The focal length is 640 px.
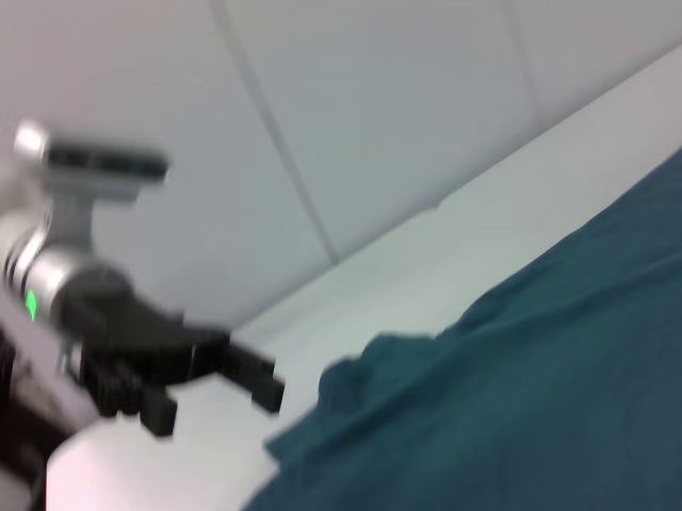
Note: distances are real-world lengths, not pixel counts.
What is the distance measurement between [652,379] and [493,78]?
601 mm

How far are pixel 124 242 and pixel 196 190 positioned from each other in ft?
0.360

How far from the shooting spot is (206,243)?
33.13 inches

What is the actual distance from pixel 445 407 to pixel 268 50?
20.08 inches

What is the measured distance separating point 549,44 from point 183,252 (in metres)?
0.605

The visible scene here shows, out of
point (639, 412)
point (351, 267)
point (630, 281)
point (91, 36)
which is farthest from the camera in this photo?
point (351, 267)

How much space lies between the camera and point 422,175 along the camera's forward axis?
0.934 meters

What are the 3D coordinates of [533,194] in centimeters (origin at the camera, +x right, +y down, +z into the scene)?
(22.9, -7.9, 79.7)

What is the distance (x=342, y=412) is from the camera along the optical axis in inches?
22.16

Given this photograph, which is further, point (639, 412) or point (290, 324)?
point (290, 324)

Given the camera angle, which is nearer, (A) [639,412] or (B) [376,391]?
(A) [639,412]

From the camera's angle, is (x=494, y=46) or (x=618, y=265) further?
(x=494, y=46)

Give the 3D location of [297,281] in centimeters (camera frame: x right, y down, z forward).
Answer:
(-6.9, 3.2, 90.0)

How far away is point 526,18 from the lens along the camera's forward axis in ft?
3.047

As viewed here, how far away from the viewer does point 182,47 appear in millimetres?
767

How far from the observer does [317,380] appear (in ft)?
2.151

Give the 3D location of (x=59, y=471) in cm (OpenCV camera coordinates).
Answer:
(-33.0, 24.4, 74.7)

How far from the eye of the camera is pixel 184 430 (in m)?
0.692

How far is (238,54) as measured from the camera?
0.796 m

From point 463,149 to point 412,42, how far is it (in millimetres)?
172

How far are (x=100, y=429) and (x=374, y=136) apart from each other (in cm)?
51.5

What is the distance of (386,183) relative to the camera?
3.002ft

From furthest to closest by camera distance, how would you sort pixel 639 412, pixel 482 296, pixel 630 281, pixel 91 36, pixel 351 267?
1. pixel 351 267
2. pixel 91 36
3. pixel 482 296
4. pixel 630 281
5. pixel 639 412
